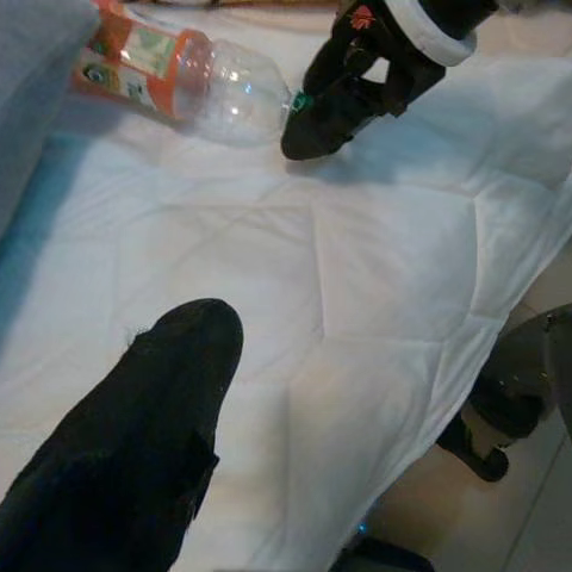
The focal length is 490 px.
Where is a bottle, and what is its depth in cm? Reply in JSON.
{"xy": [221, 89], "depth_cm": 30.3}
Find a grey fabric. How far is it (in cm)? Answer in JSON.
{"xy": [22, 44], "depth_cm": 22.2}
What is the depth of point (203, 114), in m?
0.302
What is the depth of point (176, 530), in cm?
7.2
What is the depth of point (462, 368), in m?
0.314
